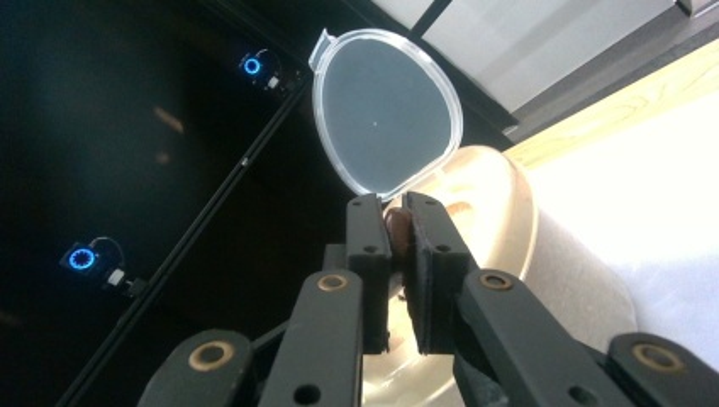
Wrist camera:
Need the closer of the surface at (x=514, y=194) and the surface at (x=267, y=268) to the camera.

The surface at (x=514, y=194).

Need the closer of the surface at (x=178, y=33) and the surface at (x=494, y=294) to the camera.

The surface at (x=494, y=294).

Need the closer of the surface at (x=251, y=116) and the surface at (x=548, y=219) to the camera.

The surface at (x=548, y=219).

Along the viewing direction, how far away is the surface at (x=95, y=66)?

Approximately 1.22 m.

